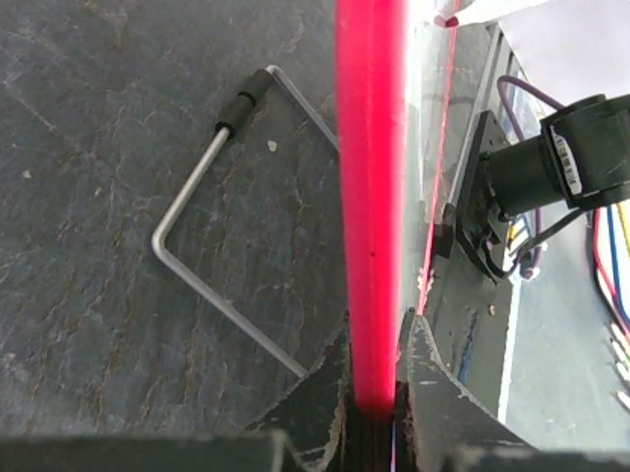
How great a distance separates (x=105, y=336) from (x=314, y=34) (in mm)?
253

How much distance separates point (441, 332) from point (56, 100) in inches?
11.05

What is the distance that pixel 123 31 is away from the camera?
0.900 feet

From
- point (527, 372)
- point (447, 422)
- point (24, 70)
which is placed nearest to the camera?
point (447, 422)

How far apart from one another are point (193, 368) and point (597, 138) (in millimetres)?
360

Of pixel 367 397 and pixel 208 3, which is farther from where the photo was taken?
pixel 208 3

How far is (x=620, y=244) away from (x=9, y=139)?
880mm

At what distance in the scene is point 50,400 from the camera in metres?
0.20

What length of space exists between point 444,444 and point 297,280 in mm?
243

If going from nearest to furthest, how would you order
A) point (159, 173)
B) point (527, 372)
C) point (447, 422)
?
point (447, 422) < point (159, 173) < point (527, 372)

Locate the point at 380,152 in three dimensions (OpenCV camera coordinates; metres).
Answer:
(0.007, -0.009, 0.060)

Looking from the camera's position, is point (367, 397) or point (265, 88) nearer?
point (367, 397)

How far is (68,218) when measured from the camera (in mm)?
229

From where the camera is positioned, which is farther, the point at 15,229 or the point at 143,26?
the point at 143,26

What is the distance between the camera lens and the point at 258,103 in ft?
1.08

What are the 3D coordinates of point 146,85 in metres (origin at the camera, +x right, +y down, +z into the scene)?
(-0.074, -0.067, 0.275)

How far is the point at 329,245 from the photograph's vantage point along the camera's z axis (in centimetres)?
34.2

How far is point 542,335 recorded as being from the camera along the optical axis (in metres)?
0.56

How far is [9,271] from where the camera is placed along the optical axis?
20.7 centimetres

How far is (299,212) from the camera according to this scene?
1.083 feet

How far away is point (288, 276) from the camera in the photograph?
12.18 inches

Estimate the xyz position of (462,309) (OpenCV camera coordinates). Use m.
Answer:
(0.113, 0.056, 0.442)

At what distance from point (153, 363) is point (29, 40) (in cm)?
13.1
